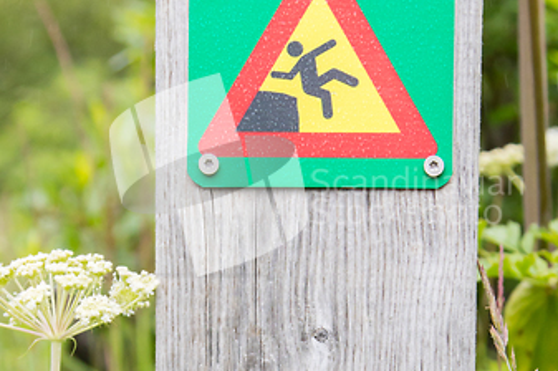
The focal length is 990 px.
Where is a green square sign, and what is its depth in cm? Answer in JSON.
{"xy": [320, 52], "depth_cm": 36.9}
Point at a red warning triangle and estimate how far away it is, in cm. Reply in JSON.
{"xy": [283, 108], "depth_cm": 36.9}
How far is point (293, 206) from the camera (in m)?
0.376
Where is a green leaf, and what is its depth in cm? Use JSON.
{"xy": [550, 337], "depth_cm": 44.9}
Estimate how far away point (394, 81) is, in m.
0.369
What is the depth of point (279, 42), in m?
0.369
